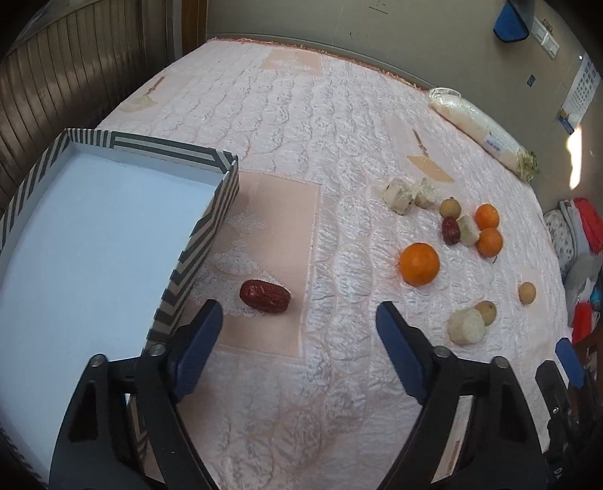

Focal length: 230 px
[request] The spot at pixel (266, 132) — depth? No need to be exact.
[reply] 21cm
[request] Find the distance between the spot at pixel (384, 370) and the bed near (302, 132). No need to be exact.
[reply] 22cm
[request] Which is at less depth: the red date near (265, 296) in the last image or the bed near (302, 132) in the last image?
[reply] the red date
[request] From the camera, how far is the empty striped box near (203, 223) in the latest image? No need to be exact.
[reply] 12cm
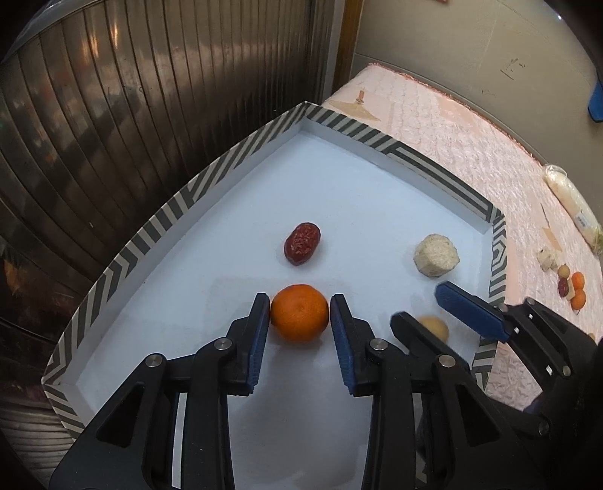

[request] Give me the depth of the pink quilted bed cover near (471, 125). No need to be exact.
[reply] 32cm
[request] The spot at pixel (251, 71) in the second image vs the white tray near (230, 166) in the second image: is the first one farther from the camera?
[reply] yes
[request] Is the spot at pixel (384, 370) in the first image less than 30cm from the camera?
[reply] yes
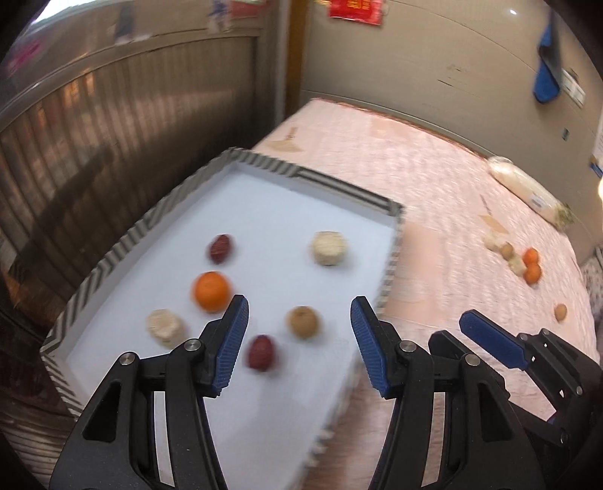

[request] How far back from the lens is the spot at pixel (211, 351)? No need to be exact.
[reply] 7cm
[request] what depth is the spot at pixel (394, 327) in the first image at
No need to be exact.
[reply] 9cm
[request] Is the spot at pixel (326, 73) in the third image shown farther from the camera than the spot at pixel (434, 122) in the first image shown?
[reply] yes
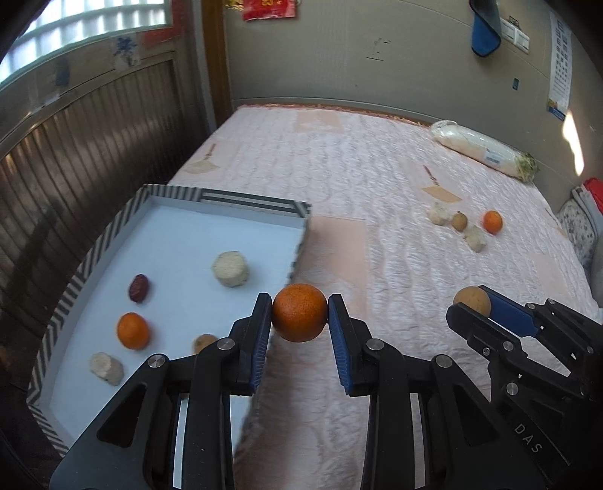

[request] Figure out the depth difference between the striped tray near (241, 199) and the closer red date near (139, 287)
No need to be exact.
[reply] 6cm
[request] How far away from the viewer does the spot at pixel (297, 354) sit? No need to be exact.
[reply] 17cm
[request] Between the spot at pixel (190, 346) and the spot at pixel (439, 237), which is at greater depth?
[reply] the spot at pixel (439, 237)
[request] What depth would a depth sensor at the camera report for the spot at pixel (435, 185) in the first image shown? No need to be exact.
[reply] 23cm
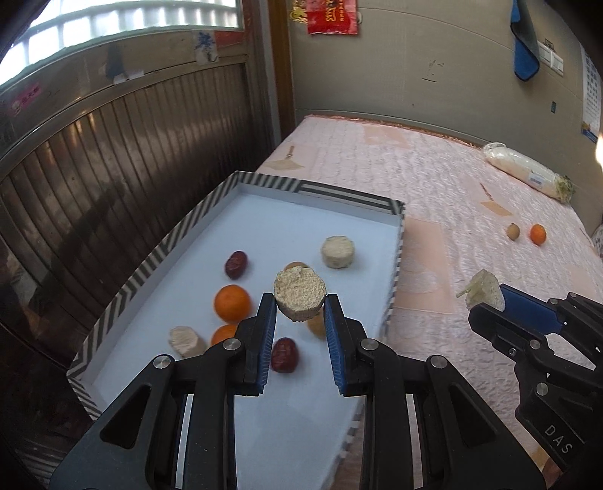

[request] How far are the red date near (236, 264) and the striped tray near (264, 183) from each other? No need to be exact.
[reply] 13cm
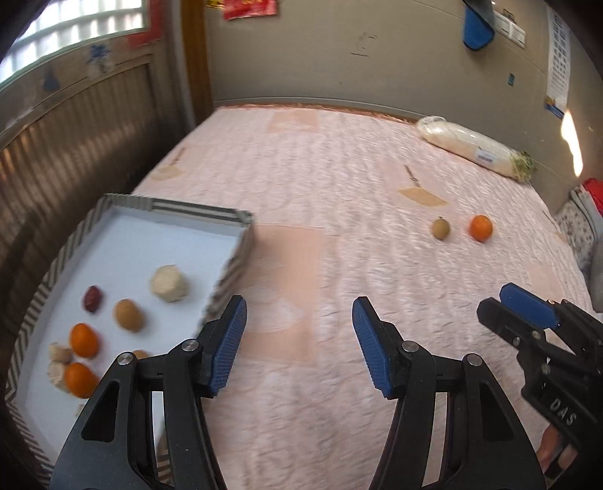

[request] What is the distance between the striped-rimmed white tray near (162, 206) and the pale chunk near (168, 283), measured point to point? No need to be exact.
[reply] 10cm
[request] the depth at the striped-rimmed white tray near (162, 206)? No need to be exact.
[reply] 22cm
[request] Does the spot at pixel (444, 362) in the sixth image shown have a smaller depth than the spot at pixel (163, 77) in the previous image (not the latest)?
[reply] yes
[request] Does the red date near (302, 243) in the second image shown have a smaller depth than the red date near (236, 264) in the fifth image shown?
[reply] yes
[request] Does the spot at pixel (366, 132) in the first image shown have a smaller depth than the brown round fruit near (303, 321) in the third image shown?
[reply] no
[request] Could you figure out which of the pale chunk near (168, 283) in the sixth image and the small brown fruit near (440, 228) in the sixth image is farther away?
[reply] the small brown fruit
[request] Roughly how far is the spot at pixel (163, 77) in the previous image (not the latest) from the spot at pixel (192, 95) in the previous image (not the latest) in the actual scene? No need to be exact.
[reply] 9cm
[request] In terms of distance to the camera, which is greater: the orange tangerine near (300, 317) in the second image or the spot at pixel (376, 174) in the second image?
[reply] the spot at pixel (376, 174) in the second image
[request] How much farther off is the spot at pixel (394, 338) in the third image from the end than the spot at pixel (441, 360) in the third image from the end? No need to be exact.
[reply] 11cm
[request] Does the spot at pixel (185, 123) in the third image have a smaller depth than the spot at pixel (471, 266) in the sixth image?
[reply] no
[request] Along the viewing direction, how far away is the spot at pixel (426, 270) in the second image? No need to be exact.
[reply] 15cm
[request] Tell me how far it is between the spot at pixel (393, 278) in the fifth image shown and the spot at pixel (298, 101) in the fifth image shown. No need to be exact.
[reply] 76cm
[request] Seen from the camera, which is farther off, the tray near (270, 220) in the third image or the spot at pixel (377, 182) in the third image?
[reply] the spot at pixel (377, 182) in the third image
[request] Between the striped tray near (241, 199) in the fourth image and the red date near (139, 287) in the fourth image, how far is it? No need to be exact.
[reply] 14cm
